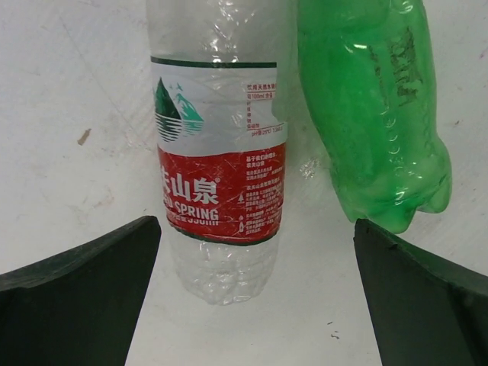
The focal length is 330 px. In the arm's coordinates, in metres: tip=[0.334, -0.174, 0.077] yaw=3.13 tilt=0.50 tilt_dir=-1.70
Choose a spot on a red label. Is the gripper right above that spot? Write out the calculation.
Red label: pixel (223, 188)
Going straight down, the gripper lands at: (255, 216)
Gap right in the image: about -0.015 m
Gap up in the image: about 0.016 m
Image right, in the arm's axes = (cos(yaw), sin(yaw)) = (cos(3.13), sin(3.13)) = (-1.000, 0.012)
Image up, in the arm's axes = (-sin(yaw), cos(yaw)) = (-0.012, -1.000)
Move = gap right * image right + gap up * image up = -0.015 * (-1.000, 0.012) + 0.016 * (-0.012, -1.000) = (0.015, -0.016) m
Target = tip + move = (0.334, -0.174) + (0.015, -0.016) = (0.349, -0.190) m
Distance to move = sqrt(0.015^2 + (-0.016)^2) = 0.022 m
Lined up (within 0.02 m)? 0.022 >= 0.02, so no
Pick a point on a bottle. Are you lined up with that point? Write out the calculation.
Bottle: pixel (364, 37)
Going straight down, the gripper lands at: (255, 216)
Gap right in the image: about 0.044 m
Gap up in the image: about 0.079 m
Image right, in the arm's axes = (cos(yaw), sin(yaw)) = (cos(3.13), sin(3.13)) = (-1.000, 0.012)
Image up, in the arm's axes = (-sin(yaw), cos(yaw)) = (-0.012, -1.000)
Move = gap right * image right + gap up * image up = 0.044 * (-1.000, 0.012) + 0.079 * (-0.012, -1.000) = (-0.045, -0.078) m
Target = tip + move = (0.334, -0.174) + (-0.045, -0.078) = (0.289, -0.252) m
Distance to move = sqrt((-0.045)^2 + (-0.078)^2) = 0.090 m
Lined up (within 0.02 m)? 0.090 >= 0.02, so no
